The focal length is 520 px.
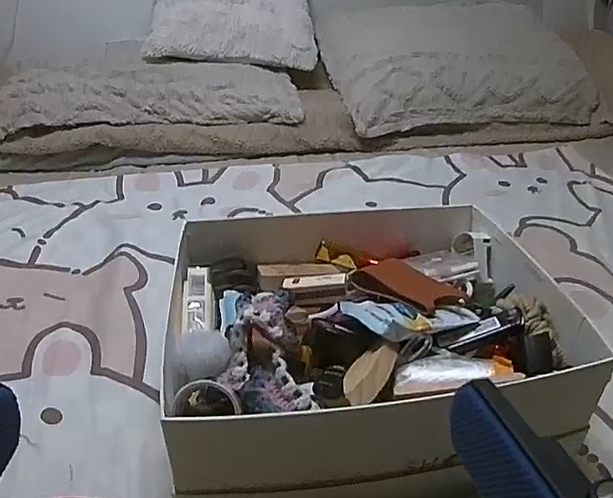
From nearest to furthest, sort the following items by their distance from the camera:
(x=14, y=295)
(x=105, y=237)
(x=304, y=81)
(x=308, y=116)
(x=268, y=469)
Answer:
(x=268, y=469) → (x=14, y=295) → (x=105, y=237) → (x=308, y=116) → (x=304, y=81)

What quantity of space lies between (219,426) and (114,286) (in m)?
0.370

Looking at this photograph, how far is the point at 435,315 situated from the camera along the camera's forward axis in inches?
15.10

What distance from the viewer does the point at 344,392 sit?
1.051ft

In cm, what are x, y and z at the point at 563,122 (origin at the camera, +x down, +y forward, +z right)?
(-29.0, 108.8, 61.8)

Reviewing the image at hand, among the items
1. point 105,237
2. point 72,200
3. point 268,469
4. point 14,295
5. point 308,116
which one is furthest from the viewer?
point 308,116

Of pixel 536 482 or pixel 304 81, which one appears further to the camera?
pixel 304 81

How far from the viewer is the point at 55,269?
615mm

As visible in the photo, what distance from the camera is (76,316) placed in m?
0.532

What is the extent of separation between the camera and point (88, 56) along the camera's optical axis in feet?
3.471

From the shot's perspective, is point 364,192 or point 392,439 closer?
point 392,439

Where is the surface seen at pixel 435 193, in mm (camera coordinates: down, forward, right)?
(-89, 831, 216)

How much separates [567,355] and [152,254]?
1.664ft

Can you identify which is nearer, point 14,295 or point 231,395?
point 231,395

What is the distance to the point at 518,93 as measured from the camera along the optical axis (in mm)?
1072

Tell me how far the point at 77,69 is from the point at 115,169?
0.252 m

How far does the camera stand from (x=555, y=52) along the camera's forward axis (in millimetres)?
1128

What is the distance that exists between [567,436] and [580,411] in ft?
0.079

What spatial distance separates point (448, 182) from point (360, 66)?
38.3 centimetres

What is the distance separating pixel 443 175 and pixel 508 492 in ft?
2.824

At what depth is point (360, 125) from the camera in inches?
40.04

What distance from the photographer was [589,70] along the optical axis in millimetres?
1182

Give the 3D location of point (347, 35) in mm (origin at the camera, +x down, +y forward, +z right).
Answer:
(-511, 1165, 109)
